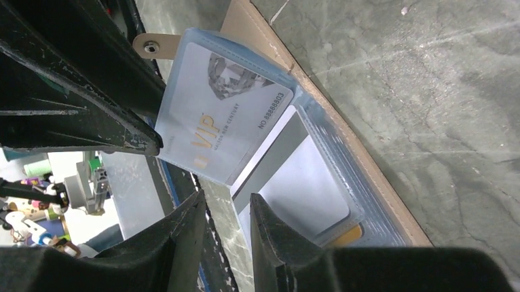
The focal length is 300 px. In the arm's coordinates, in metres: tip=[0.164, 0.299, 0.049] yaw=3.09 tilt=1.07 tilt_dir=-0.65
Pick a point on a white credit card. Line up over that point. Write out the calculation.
White credit card: pixel (223, 108)
Where the gripper would land: (282, 181)
Offset right in the image ≈ -0.011 m
Offset up in the image ≈ 0.043 m
Image right, in the arm's axes = (cos(yaw), sin(yaw)) = (cos(3.09), sin(3.09)) = (-0.999, 0.052)
Image up, in the arm's axes = (-sin(yaw), cos(yaw)) = (-0.052, -0.999)
Move = offset right * image right + offset up * image up = -0.011 * (-0.999, 0.052) + 0.043 * (-0.052, -0.999) = (0.009, -0.044) m
Target = tip + move = (0.164, 0.299) + (0.009, -0.044) = (0.173, 0.255) m
Length of the move = sqrt(0.009^2 + (-0.044)^2) = 0.045 m
Lined up before moving (within 0.02 m)? 0.045 >= 0.02, so no
